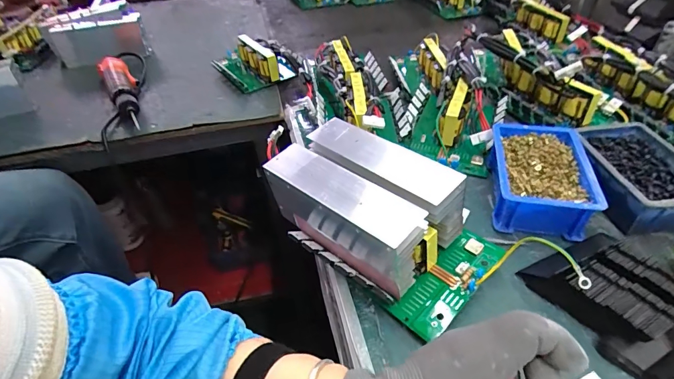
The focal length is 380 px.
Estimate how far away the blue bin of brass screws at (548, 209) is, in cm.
45.2
